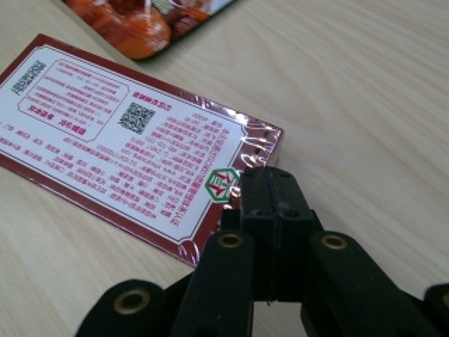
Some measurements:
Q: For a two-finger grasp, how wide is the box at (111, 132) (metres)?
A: about 0.071 metres
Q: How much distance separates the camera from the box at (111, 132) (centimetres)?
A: about 14.4 centimetres
